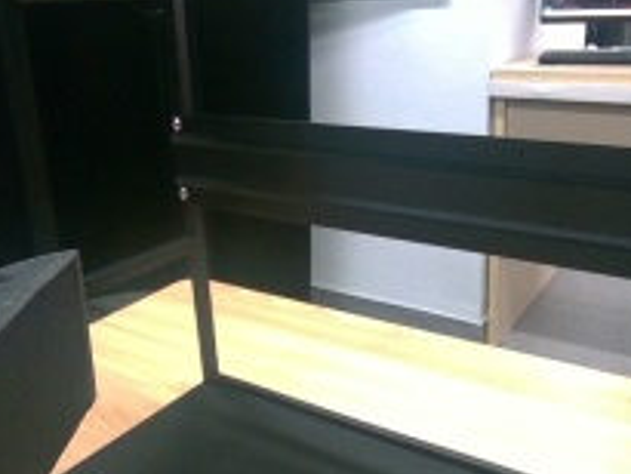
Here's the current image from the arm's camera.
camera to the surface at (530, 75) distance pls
The range from the camera to the surface at (530, 75) is 153.8 cm.
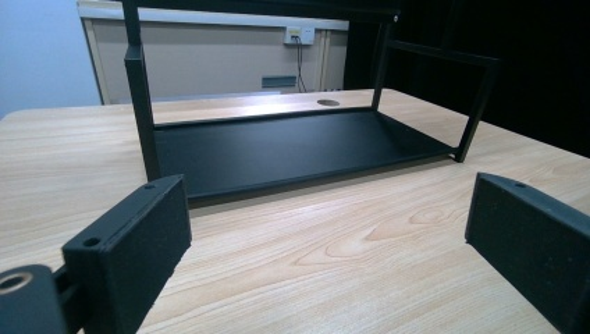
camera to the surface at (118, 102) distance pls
The range from the camera to the surface at (118, 102) is 145.8 cm.
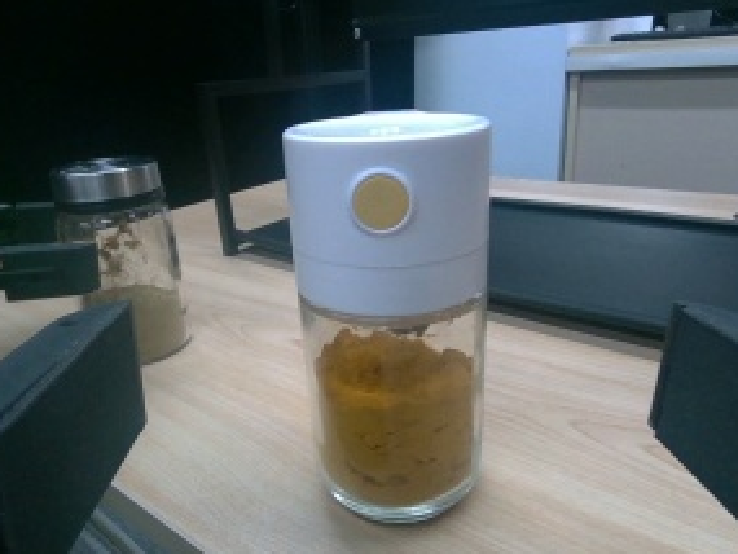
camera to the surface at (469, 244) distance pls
The range from the camera to the surface at (469, 244) is 14.3 cm.
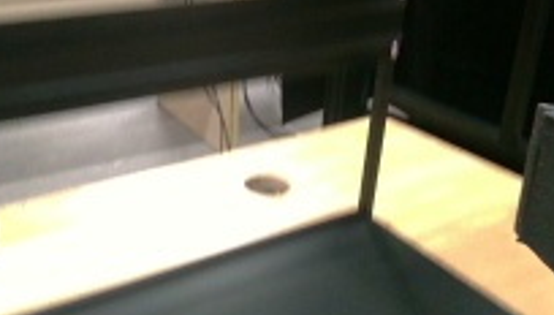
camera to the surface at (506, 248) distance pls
The range from the camera to the surface at (506, 248) is 54.3 cm.
